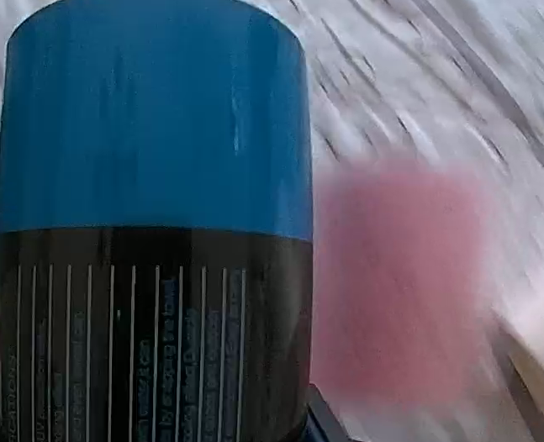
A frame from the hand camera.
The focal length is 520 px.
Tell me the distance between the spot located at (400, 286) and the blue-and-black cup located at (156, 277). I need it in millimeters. 81
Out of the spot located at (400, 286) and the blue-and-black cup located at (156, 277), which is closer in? blue-and-black cup
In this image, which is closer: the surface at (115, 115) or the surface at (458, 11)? surface at (115, 115)
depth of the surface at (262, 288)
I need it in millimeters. 87
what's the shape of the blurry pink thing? roughly rectangular
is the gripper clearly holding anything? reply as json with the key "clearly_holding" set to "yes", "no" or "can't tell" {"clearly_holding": "can't tell"}
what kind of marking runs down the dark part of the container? thin pale lines with small text
